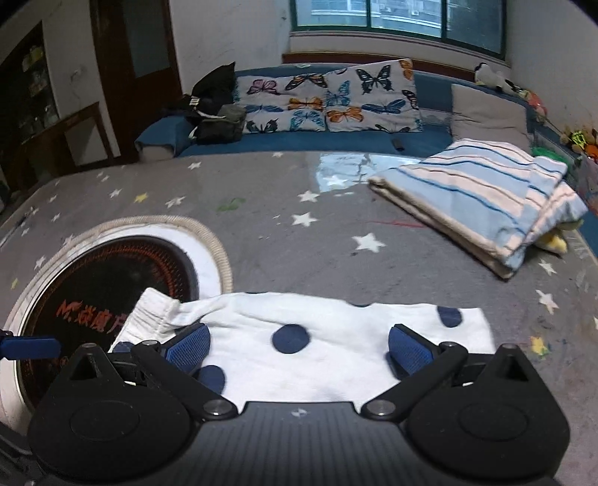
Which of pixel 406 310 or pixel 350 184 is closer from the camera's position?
pixel 406 310

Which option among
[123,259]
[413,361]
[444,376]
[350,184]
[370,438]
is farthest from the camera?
[350,184]

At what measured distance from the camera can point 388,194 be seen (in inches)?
11.90

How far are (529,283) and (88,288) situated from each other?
45.3cm

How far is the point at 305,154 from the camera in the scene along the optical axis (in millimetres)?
411

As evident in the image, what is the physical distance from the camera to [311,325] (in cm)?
14.6

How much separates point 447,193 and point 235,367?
0.841 ft

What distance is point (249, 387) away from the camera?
0.12 meters

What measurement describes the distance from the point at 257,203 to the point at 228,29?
6.457 ft

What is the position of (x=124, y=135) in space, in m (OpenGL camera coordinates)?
(-1.702, 1.196, -2.122)

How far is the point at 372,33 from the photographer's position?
5.547ft

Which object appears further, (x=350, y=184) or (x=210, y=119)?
(x=210, y=119)

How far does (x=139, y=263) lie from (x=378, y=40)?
8.015 feet

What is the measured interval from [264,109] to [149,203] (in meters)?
1.41

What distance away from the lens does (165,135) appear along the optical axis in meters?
1.19

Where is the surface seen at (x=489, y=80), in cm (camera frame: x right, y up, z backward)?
(133.0, 124.2, -129.3)

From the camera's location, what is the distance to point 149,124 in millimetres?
2105

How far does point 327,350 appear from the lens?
0.449 feet

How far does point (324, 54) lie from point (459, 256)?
2078mm

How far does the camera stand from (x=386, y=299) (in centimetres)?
20.5

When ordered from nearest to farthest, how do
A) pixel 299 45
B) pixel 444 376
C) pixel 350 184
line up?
1. pixel 444 376
2. pixel 350 184
3. pixel 299 45

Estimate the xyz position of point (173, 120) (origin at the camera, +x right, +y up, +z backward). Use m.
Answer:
(-0.664, 0.726, -1.227)
